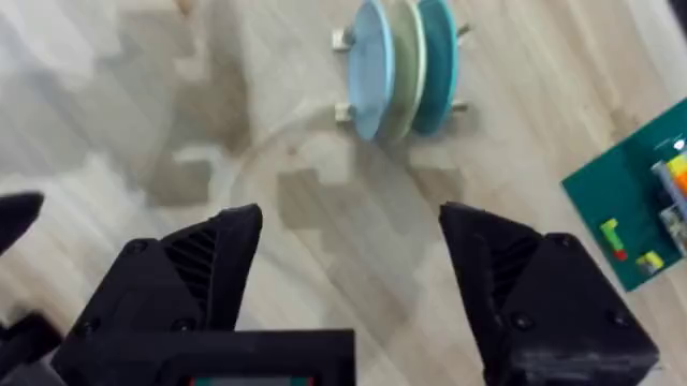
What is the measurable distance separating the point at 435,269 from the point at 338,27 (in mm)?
274

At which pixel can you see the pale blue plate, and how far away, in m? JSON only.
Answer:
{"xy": [368, 68], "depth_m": 0.314}

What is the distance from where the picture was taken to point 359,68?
0.346 metres

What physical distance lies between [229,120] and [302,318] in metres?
0.229

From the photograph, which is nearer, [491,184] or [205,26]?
[205,26]

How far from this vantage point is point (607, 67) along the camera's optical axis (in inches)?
15.86

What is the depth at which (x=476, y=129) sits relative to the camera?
0.408 m

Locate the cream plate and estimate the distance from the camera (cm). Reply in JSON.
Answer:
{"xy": [400, 64], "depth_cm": 29.5}

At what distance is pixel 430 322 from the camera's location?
0.447 metres

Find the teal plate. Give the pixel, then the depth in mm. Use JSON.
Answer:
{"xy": [437, 62], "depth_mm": 289}

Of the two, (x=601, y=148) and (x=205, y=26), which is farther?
(x=601, y=148)

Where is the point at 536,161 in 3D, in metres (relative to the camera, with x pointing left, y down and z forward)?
(-0.200, -0.028, 0.418)

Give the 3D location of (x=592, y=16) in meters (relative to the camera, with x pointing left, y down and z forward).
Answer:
(-0.244, -0.172, 0.393)

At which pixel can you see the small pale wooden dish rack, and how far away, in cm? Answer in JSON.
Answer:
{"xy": [346, 113], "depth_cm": 38.0}

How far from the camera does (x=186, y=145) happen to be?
39.4cm

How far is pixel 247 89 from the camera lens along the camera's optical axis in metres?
0.387

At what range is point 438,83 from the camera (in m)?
0.291

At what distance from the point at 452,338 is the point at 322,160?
25.5 centimetres

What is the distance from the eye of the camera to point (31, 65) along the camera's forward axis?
14.63 inches

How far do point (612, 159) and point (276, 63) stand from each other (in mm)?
366
